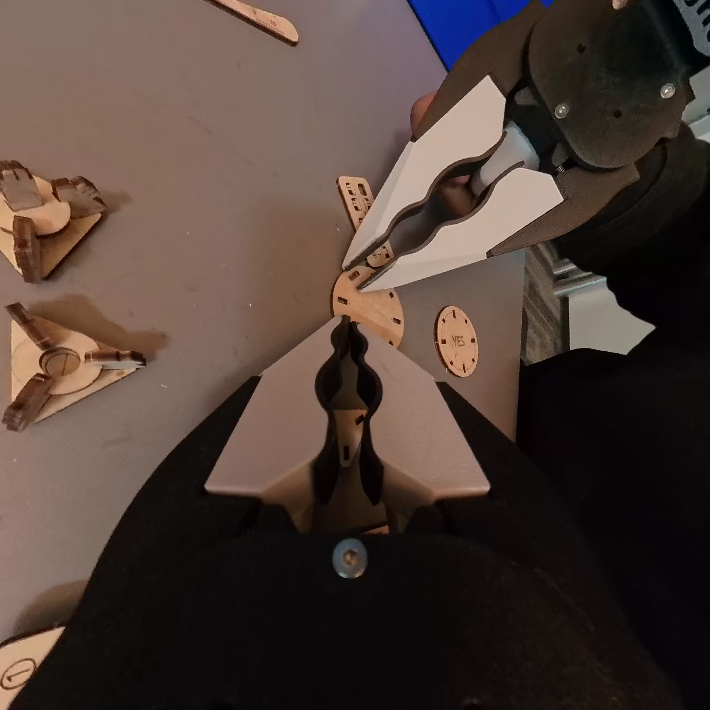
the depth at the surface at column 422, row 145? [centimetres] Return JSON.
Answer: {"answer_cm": 13.5}
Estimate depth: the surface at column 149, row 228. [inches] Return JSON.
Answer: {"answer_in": 4.2}
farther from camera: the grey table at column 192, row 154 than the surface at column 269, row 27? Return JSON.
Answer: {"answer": false}
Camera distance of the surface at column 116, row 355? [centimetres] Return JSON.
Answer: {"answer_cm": 8.1}
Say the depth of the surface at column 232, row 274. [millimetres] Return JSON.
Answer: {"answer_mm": 123}
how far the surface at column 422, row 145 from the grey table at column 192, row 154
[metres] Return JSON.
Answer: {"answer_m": 0.098}
